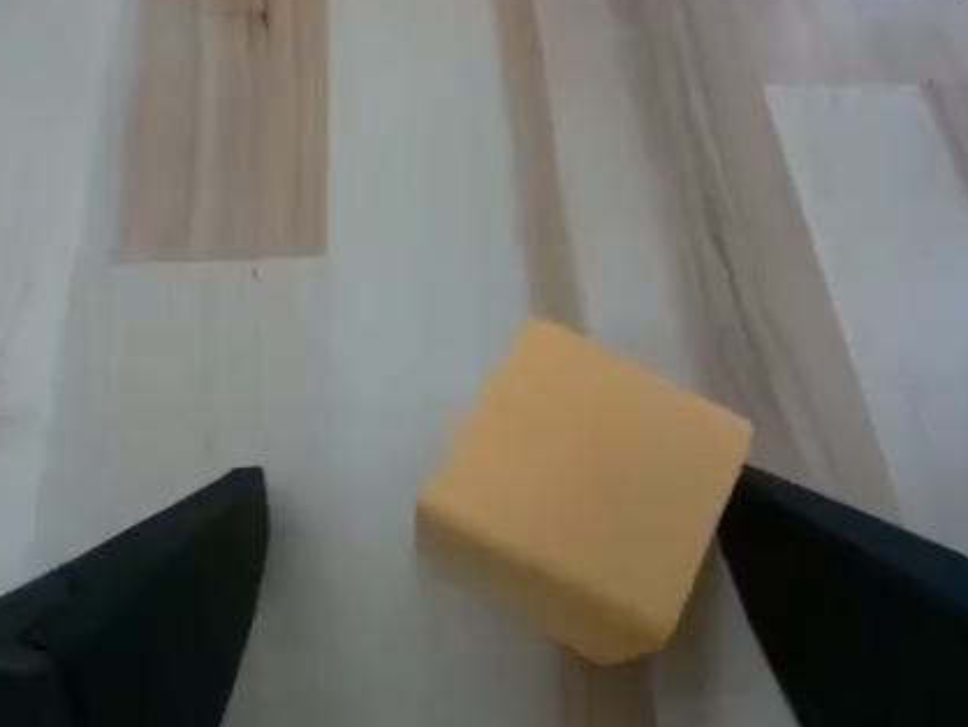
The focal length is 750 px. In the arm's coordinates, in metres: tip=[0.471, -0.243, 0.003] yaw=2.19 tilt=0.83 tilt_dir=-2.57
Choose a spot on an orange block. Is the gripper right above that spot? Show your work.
Orange block: at (580, 491)
Going straight down, the gripper lands at: (493, 504)
Error right in the image ~ 0.006 m
Error up in the image ~ -0.007 m
Image right, in the arm's axes = (cos(yaw), sin(yaw)) = (cos(2.19), sin(2.19)) = (-0.580, 0.814)
Image up, in the arm's axes = (-sin(yaw), cos(yaw)) = (-0.814, -0.580)
Move = error right * image right + error up * image up = 0.006 * (-0.580, 0.814) + (-0.007) * (-0.814, -0.580) = (0.002, 0.009) m
Goal = tip + move = (0.471, -0.243) + (0.002, 0.009) = (0.473, -0.234) m
Length of the move = sqrt(0.002**2 + 0.009**2) = 0.009 m
Lined up (within 0.02 m)? 0.009 < 0.02, so yes
